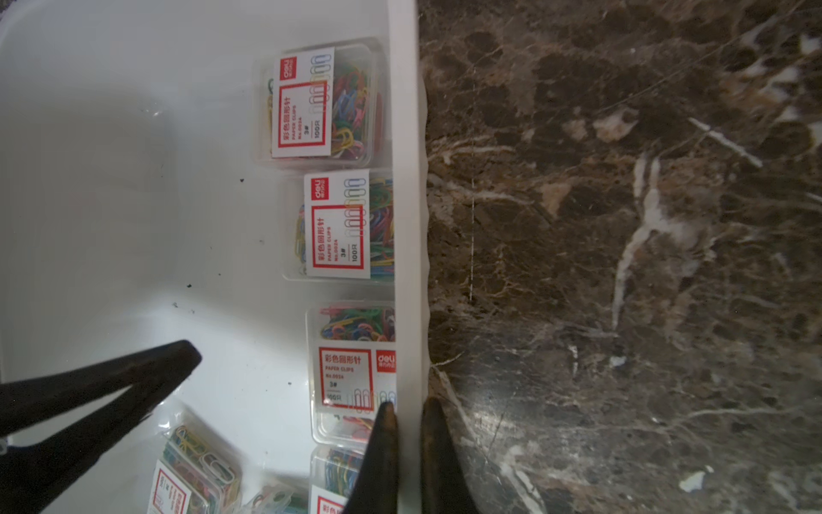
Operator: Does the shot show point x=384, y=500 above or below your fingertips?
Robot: below
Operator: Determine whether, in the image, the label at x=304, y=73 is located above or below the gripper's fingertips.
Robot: above
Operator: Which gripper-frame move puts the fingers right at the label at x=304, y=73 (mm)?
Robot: left: 51; up: 99; forward: 95
